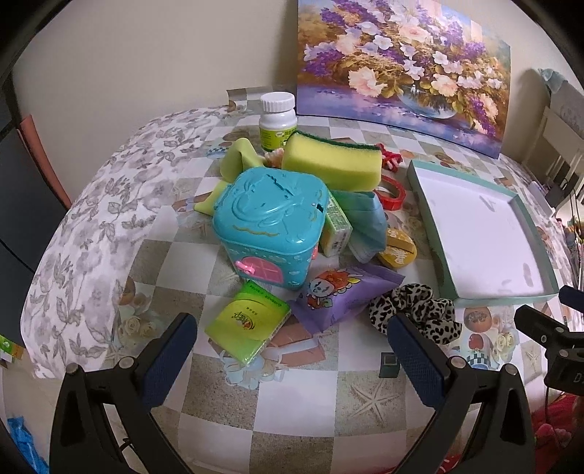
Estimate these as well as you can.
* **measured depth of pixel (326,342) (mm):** 187
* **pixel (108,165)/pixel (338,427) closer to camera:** pixel (338,427)
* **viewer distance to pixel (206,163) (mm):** 341
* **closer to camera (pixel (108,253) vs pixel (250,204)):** pixel (250,204)
